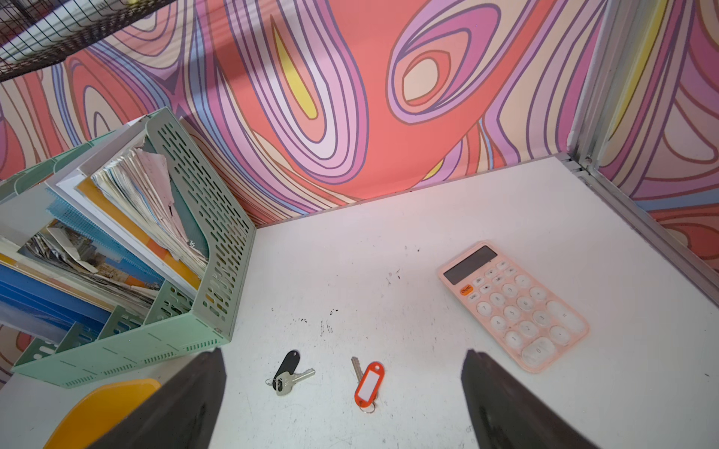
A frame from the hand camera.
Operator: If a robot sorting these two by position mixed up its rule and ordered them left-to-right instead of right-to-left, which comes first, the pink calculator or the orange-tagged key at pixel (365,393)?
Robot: the orange-tagged key
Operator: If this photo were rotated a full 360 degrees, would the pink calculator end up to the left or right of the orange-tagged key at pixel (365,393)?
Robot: right
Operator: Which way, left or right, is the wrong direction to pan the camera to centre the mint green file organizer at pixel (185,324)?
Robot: right
